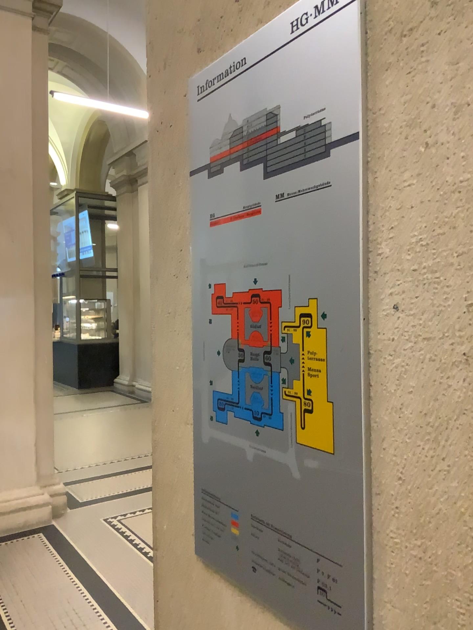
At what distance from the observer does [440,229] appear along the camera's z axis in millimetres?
575

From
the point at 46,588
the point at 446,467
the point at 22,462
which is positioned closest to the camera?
the point at 446,467

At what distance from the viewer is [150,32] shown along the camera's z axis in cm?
116

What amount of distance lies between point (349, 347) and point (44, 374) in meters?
3.88

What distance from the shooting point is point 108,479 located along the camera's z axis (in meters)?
4.83

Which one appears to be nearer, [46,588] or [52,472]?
[46,588]

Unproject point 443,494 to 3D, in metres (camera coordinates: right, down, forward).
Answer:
(0.23, 0.21, 0.58)

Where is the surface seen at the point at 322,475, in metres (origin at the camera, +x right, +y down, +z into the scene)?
(0.12, 0.23, 0.72)

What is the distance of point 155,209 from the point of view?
44.8 inches

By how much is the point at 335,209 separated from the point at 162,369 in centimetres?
58

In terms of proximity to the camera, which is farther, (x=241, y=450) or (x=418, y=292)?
(x=241, y=450)

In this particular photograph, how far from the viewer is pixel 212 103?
3.06 ft

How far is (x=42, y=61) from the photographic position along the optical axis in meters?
4.21

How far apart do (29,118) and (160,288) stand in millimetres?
3570

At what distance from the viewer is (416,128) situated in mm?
600

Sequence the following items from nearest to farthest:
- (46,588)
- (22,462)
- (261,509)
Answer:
(261,509)
(46,588)
(22,462)

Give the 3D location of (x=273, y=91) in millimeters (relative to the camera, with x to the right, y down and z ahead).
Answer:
(57, -327, 792)

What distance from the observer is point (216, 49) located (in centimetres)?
95

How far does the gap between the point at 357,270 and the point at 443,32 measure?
0.92 ft

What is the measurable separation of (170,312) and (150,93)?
1.61 feet

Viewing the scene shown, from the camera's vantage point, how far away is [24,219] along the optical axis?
13.2 feet

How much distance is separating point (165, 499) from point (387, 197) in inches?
31.9

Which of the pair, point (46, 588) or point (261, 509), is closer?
point (261, 509)
